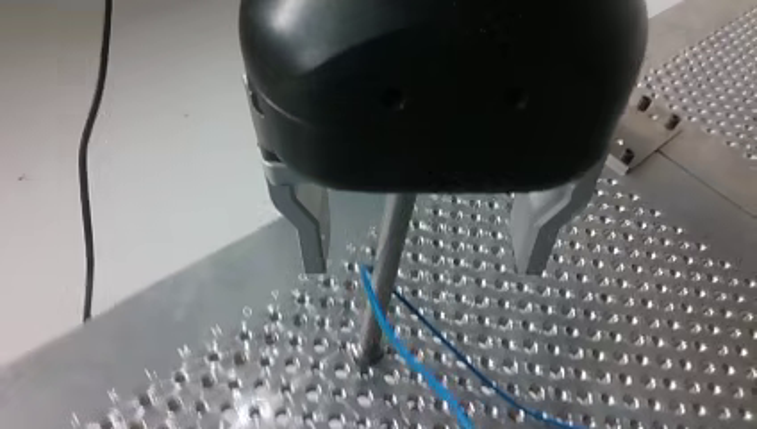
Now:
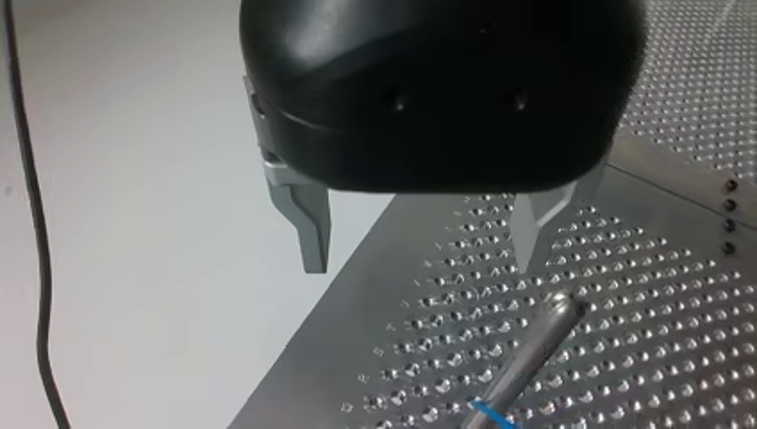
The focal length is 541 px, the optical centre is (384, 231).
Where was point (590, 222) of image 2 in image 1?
[624, 209]
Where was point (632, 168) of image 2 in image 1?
[704, 176]
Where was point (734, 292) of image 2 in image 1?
out of view
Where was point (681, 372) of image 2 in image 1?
[652, 364]
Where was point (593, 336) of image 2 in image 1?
[569, 303]
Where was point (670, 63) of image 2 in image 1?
out of view
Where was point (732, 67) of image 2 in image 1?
out of view
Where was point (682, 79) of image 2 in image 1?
out of view
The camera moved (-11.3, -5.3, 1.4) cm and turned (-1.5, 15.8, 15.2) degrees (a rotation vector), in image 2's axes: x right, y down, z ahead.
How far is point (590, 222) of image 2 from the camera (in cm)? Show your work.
In image 1: (624, 209)
Lens distortion: small
Without the rotation = (624, 209) rotated by (1.5, -15.8, -15.2) degrees = (449, 158)
Disparity in x = 449 - 590 = -141 px
Pixels from centre = 449 - 384 = 65 px
Depth = (focal length × move right - pixels from centre × move ahead) / disparity = (541 × (-11.3) - 65 × 1.4) / (-141) = (-6113.3 - 91) / (-141) = -6204.3 / (-141) = 44.0 cm
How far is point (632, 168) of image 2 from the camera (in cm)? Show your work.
In image 1: (704, 176)
Lens distortion: small
Without the rotation = (704, 176) rotated by (1.5, -15.8, -15.2) degrees = (506, 113)
Disparity in x = 506 - 632 = -126 px
Pixels from centre = 506 - 384 = 122 px
Depth = (focal length × move right - pixels from centre × move ahead) / disparity = (541 × (-11.3) - 122 × 1.4) / (-126) = (-6113.3 - 170.8) / (-126) = -6284.1 / (-126) = 49.9 cm
